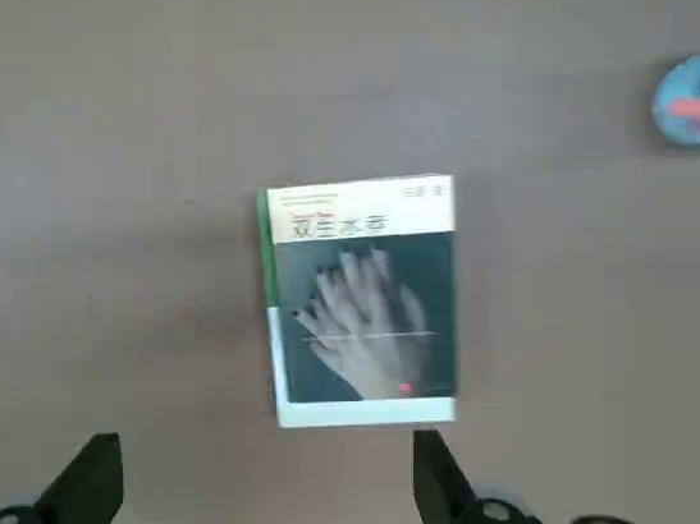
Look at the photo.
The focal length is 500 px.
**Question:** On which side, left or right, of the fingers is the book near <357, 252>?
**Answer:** right

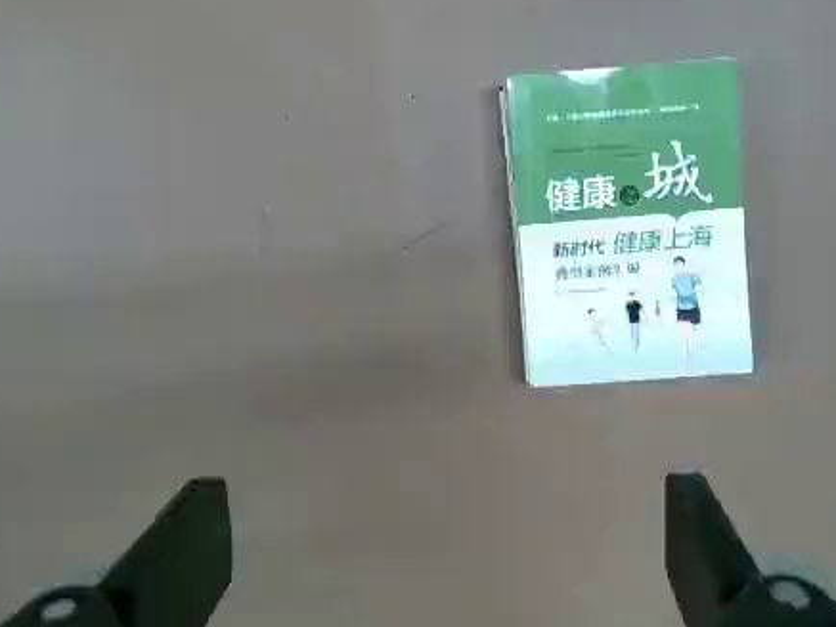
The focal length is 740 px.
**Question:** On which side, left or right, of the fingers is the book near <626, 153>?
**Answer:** right

